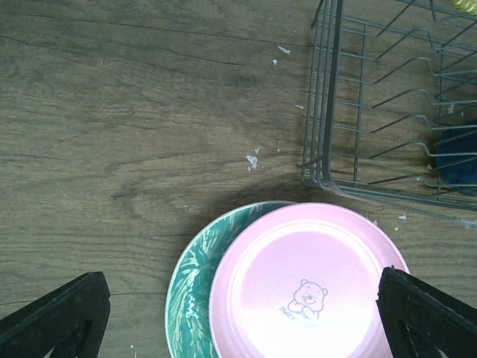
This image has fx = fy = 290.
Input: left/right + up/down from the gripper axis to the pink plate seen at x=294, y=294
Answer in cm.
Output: You'd move 5.3cm right and 15.7cm down.
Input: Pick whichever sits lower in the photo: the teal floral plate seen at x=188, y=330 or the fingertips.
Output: In the photo, the teal floral plate seen at x=188, y=330 appears lower than the fingertips.
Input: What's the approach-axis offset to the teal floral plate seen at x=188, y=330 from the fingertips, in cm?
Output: I'd say 12.2cm.
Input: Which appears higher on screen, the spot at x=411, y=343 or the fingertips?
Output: In the picture, the fingertips appear higher than the spot at x=411, y=343.
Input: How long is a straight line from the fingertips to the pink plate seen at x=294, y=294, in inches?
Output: Around 8.8in, I'd say.
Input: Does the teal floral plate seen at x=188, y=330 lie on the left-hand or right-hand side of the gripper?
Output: I'm going with left.
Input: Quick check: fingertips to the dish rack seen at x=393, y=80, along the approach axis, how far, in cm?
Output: Something like 31.6cm.
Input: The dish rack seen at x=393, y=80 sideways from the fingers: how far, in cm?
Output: Just about 19.2cm right.
